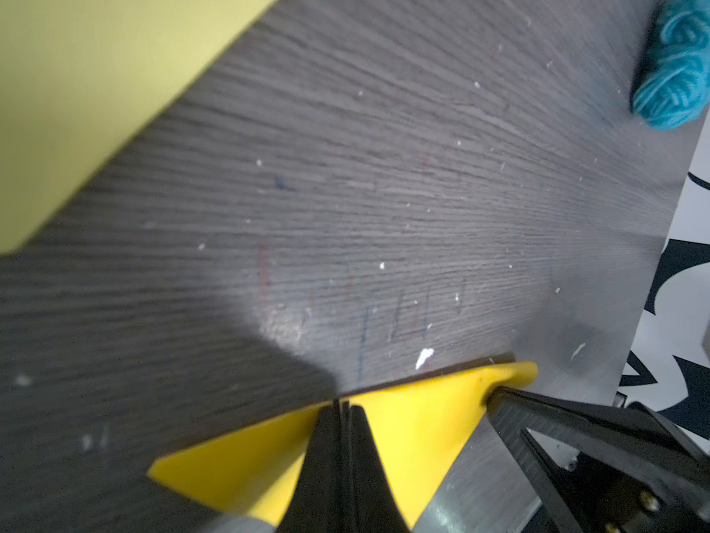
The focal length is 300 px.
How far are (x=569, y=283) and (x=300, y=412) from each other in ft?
0.708

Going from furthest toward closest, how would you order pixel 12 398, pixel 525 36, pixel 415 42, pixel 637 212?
pixel 637 212
pixel 525 36
pixel 415 42
pixel 12 398

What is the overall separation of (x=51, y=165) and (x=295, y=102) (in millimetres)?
46

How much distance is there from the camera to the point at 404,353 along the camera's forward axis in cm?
11.7

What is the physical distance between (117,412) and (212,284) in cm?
3.0

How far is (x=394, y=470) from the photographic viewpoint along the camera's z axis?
5.17 inches

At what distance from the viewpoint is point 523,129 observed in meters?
0.132

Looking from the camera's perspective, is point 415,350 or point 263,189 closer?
point 263,189

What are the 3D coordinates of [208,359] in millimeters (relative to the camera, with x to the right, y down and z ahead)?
(-34, 20, 68)

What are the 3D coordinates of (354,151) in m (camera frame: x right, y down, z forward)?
(0.000, -0.029, 0.079)

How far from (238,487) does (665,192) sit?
1.670ft

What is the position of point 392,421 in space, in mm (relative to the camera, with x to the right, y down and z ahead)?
(14, 57, 120)

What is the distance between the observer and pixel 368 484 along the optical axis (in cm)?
6.6

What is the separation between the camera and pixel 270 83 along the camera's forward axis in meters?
0.061

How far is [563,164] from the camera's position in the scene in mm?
168

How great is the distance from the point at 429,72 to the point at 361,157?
34mm

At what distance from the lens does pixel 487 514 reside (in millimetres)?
233

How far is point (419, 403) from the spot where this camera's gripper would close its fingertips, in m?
0.047

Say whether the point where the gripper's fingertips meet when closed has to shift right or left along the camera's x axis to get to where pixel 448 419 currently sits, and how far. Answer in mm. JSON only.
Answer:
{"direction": "right", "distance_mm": 52}

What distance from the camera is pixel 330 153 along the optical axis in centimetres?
7.5

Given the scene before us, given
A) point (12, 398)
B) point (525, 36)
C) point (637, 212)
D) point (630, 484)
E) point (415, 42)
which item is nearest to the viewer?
point (12, 398)

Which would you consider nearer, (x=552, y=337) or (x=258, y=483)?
(x=258, y=483)

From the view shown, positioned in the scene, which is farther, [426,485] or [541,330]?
[541,330]

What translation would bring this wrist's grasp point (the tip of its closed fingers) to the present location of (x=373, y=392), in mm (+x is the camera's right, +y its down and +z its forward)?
(13, -5, 13)

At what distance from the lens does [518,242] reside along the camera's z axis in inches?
6.10

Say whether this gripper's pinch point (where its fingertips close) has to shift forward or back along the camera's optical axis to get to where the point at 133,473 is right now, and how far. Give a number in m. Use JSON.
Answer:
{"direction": "back", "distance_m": 0.033}

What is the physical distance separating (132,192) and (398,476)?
0.142 m
